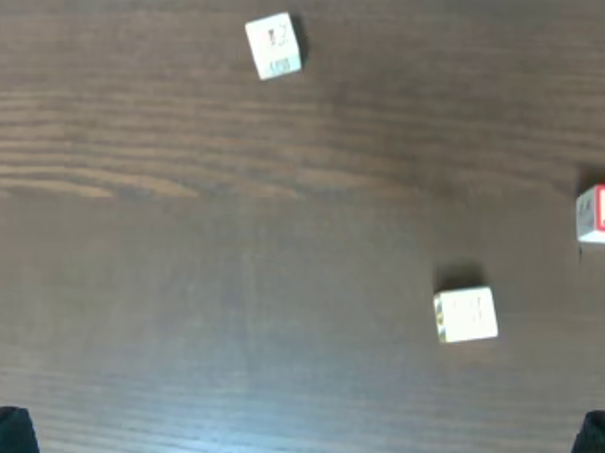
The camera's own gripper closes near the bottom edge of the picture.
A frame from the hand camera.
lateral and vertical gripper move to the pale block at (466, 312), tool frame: Right by 10.1 cm; down by 12.3 cm.
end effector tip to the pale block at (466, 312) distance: 27.3 cm.
